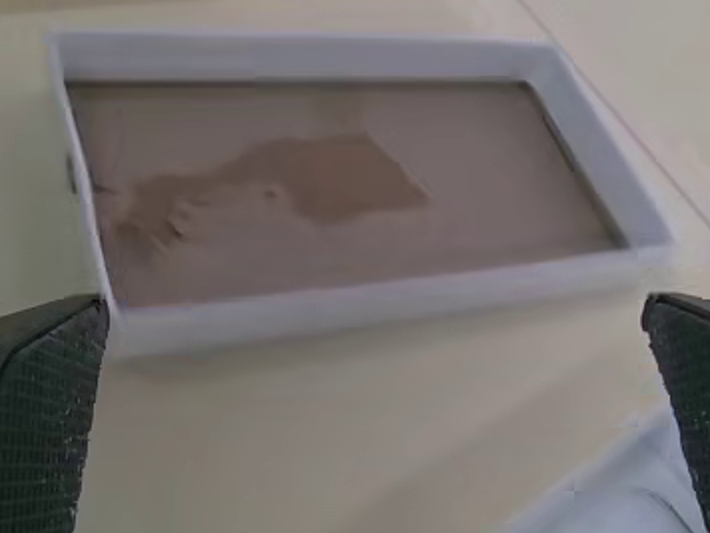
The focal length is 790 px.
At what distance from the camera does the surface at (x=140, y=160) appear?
About 22.0 centimetres.
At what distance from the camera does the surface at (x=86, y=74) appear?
About 22.9 centimetres.
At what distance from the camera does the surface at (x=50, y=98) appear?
About 22.6 centimetres.
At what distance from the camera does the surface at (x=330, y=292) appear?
About 21.5 centimetres.
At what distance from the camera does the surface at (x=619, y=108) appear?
About 32.9 centimetres.
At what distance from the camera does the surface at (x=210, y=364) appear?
About 19.6 centimetres.
